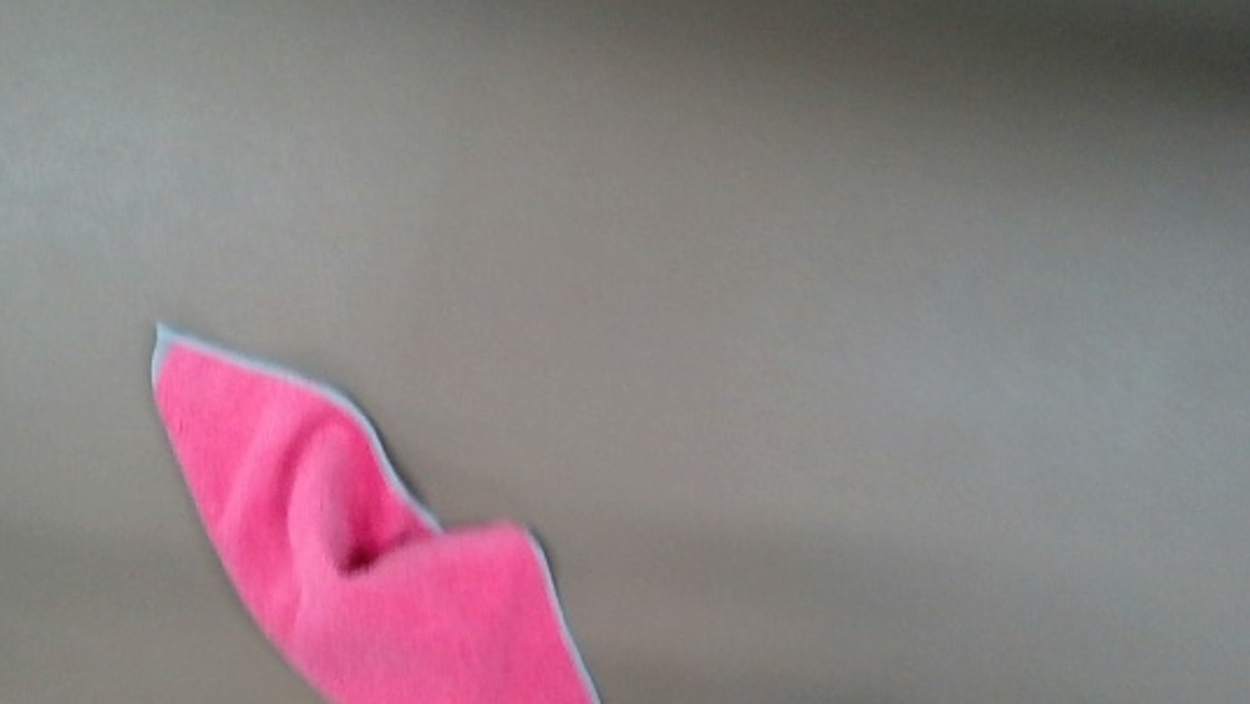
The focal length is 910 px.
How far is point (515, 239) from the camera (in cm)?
42.5
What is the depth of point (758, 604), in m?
0.449
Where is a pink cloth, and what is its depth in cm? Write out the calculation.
Pixel: (431, 632)
Endpoints: (294, 665), (415, 501)
Apparent span = √((415 − 294)² + (665 − 501)²) = 204 px
Real span ≈ 10.0 cm
Distance from the camera = focal length × real span / apparent span = 910 × 10.0 / 204 = 44.6 cm
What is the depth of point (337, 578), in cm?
42.1
